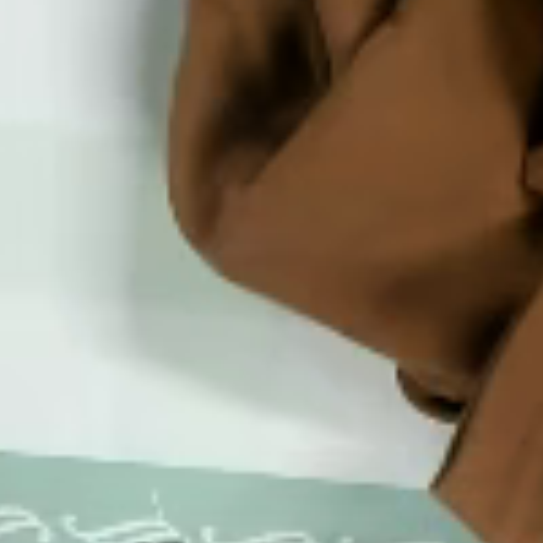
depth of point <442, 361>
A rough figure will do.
12 inches.

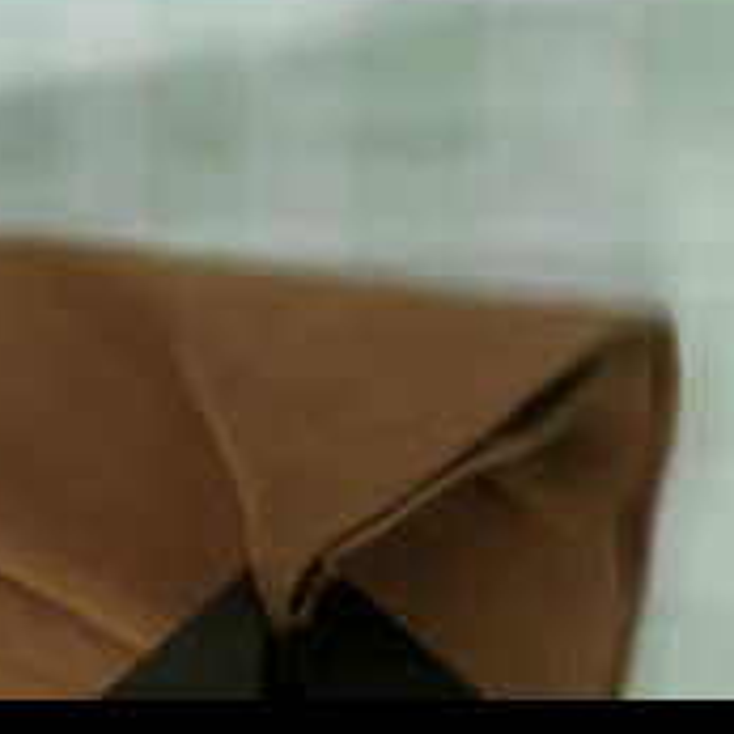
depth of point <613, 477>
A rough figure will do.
10 inches.

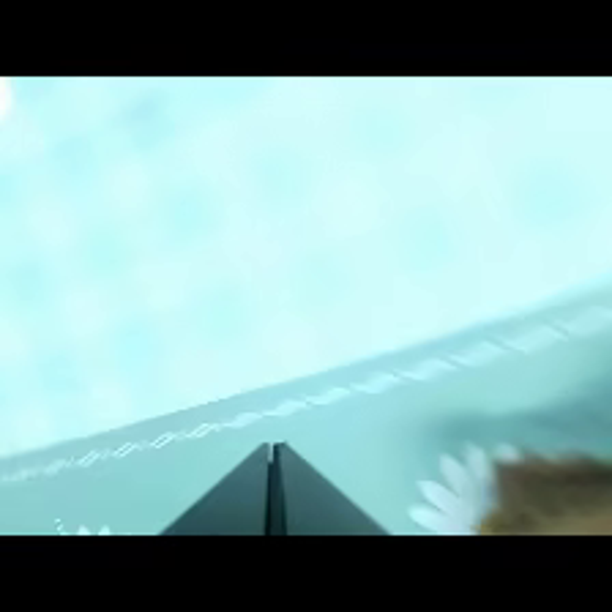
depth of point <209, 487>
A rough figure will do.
19 inches.

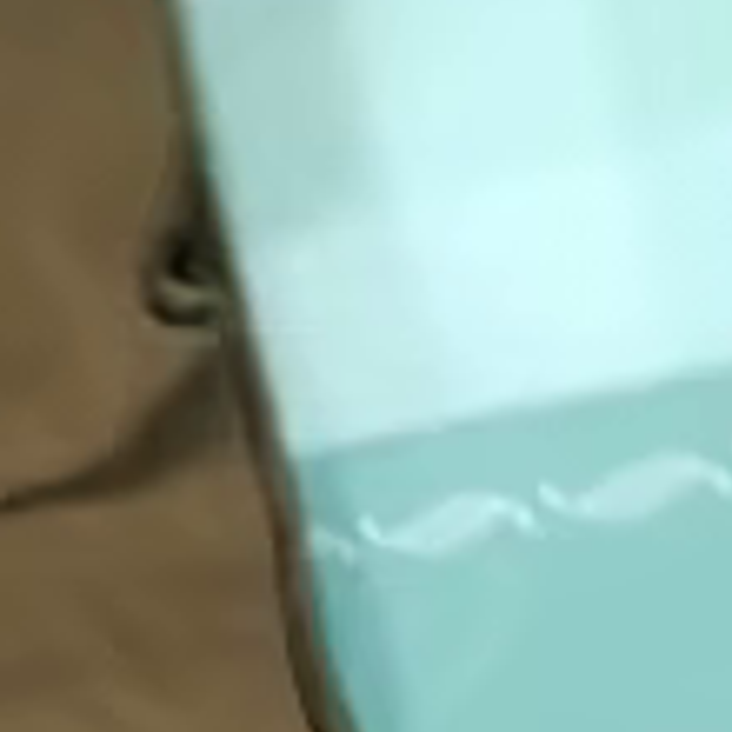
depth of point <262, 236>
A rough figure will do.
11 inches.

